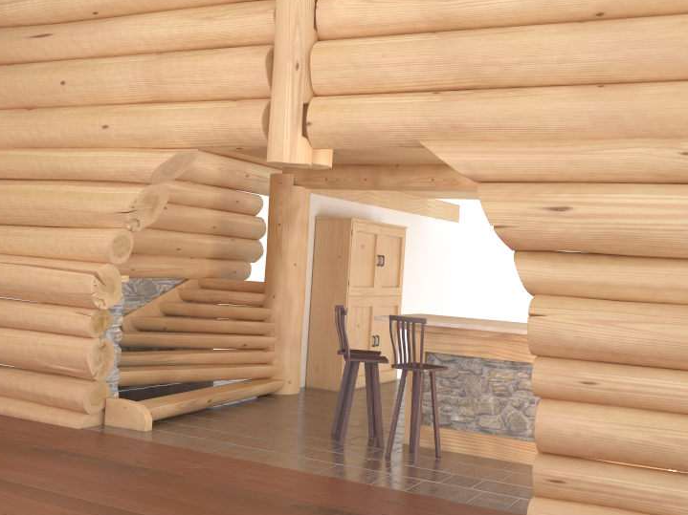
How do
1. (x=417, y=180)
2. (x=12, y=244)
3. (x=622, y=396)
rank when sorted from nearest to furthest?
1. (x=622, y=396)
2. (x=12, y=244)
3. (x=417, y=180)

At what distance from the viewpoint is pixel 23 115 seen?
889 cm

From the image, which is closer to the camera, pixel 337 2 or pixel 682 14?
pixel 682 14

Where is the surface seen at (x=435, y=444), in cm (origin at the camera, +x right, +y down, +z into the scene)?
(87, 177, 796)

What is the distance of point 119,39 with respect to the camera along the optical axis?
27.3 ft

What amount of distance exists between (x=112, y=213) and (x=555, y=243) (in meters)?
4.39

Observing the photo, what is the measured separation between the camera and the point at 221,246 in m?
12.0

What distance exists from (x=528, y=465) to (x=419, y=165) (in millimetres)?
4061

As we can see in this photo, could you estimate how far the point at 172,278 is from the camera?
37.3 feet

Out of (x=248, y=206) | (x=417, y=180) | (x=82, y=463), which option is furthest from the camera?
(x=248, y=206)

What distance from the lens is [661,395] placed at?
5743 millimetres

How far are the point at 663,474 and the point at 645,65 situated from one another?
2.85m

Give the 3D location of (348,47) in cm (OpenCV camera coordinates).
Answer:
(4, -174, 703)

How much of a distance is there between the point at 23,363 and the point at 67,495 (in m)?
3.06

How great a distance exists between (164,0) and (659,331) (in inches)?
213

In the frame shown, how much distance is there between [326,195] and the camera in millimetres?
12215

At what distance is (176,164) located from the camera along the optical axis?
8.04 metres

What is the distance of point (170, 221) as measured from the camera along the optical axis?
11.1m

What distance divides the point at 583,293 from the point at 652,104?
141cm

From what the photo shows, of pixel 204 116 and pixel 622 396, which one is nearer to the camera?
pixel 622 396

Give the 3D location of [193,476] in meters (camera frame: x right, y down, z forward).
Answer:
(-1.20, 1.75, 6.76)

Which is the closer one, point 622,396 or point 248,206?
point 622,396

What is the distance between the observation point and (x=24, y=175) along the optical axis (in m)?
8.96
